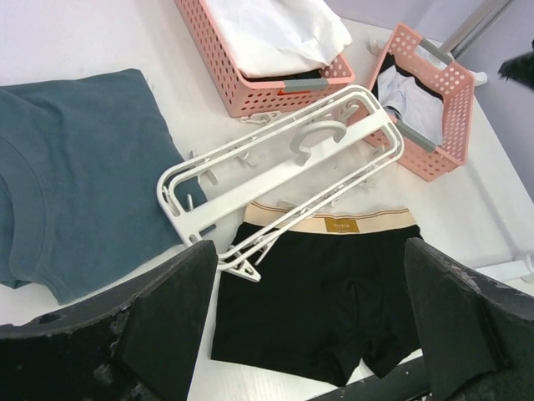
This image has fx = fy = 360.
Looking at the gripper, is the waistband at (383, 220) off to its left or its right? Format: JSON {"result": "right"}
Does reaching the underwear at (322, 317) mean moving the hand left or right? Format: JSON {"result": "right"}
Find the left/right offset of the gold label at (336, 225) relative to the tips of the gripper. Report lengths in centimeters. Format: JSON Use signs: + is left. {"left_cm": -3.6}
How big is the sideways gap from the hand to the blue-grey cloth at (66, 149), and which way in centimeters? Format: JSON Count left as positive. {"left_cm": 26.5}
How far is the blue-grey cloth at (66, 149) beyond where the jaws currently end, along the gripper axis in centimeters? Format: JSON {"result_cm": 21.0}
